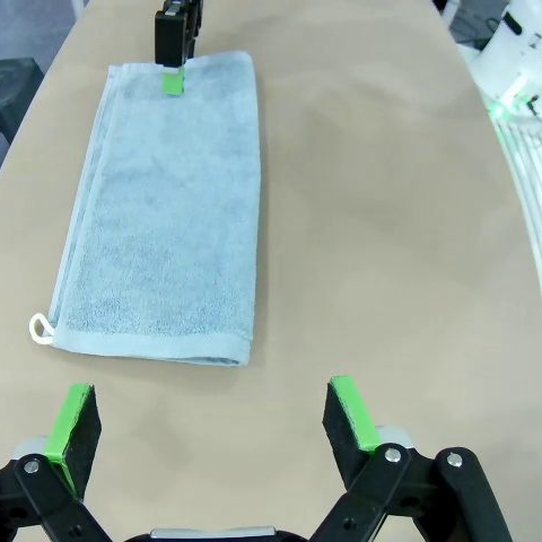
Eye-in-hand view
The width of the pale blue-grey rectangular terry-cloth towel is 174 mm.
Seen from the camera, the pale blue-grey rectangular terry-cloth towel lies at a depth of 346 mm.
